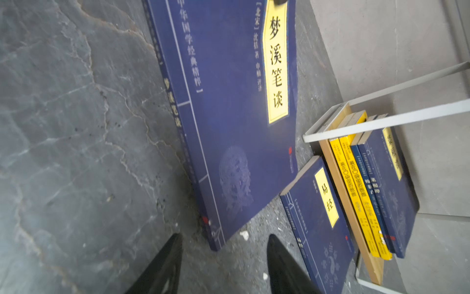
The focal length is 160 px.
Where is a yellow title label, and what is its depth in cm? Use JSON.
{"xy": [320, 177], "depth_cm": 27.9}
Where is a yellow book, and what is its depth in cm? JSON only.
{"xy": [335, 143], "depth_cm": 26.2}
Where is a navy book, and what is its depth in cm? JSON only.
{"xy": [224, 45], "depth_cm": 11.2}
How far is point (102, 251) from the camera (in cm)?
10.4
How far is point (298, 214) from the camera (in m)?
0.228
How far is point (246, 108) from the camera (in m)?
0.141
